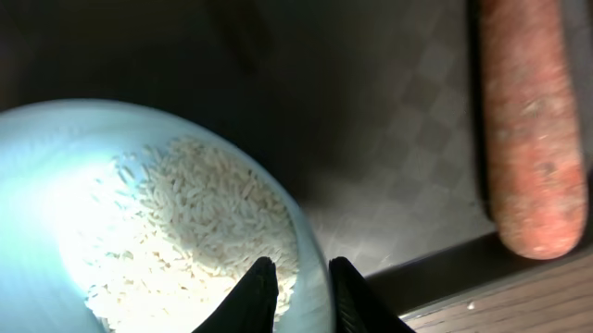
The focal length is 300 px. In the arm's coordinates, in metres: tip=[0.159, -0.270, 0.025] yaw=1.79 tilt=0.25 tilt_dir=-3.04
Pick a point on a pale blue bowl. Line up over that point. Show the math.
Pale blue bowl: at (40, 269)
Where the gripper would land: (295, 263)
Offset right in the image ≈ -0.093 m
Offset up in the image ≈ -0.008 m
Image right, in the arm's axes = (cos(yaw), sin(yaw)) = (cos(1.79), sin(1.79)) = (-0.217, 0.976)
Image up, in the arm's axes = (-sin(yaw), cos(yaw)) = (-0.976, -0.217)
Move = offset right · image right + offset up · image up = -0.093 · (-0.217, 0.976) + (-0.008) · (-0.976, -0.217) = (0.028, -0.089) m
New position = tip + move = (0.159, -0.270) + (0.028, -0.089) = (0.187, -0.359) m
Length of the move = √(0.028² + (-0.089)²) = 0.093 m
Lined up before moving (within 0.02 m)? 0.093 ≥ 0.02, so no
